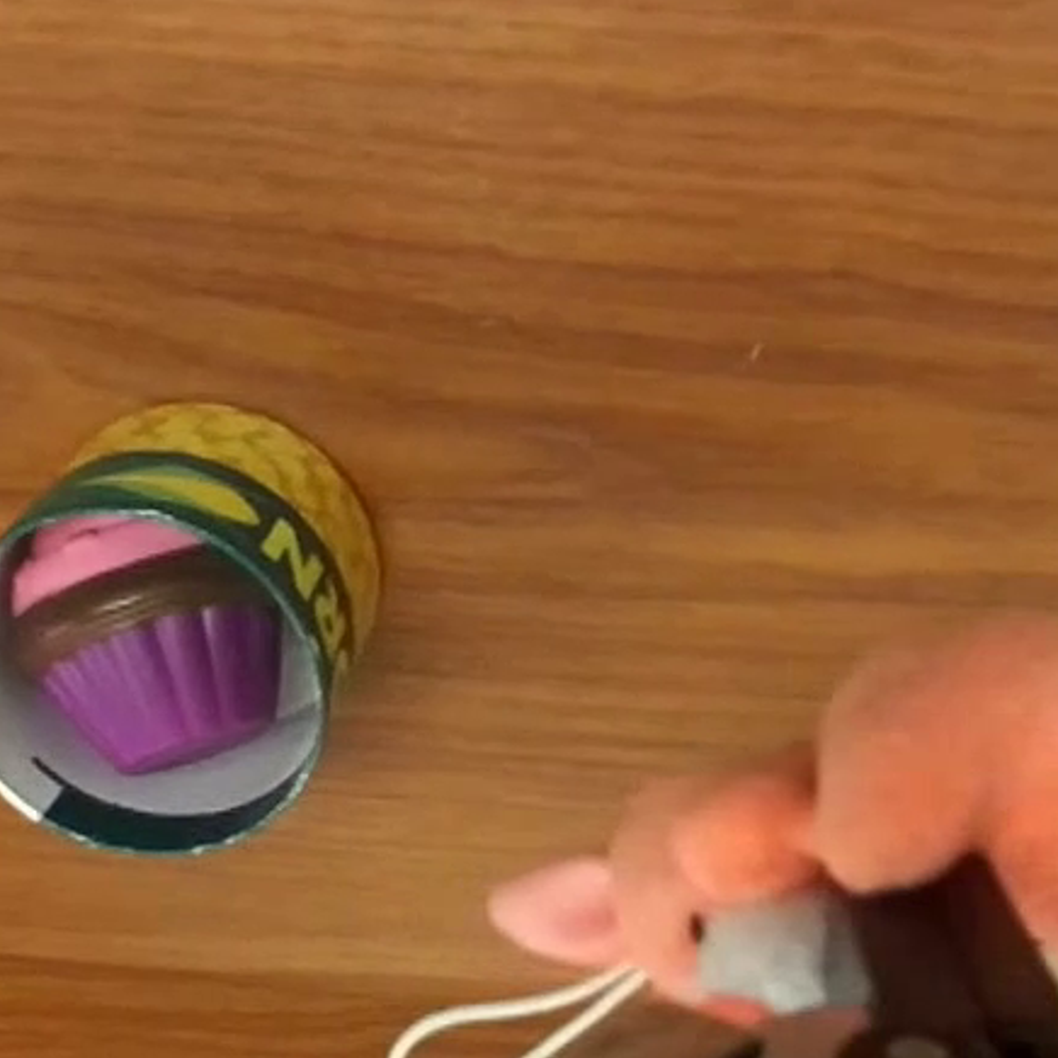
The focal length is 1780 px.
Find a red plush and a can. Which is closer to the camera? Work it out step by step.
Red plush: at (991, 746), depth ≈ 16.6 cm
Can: at (202, 467), depth ≈ 29.8 cm
Depths: 16.6 < 29.8
Closer to the camera: red plush
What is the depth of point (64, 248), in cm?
31.3
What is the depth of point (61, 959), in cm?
38.9
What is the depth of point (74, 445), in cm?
33.1
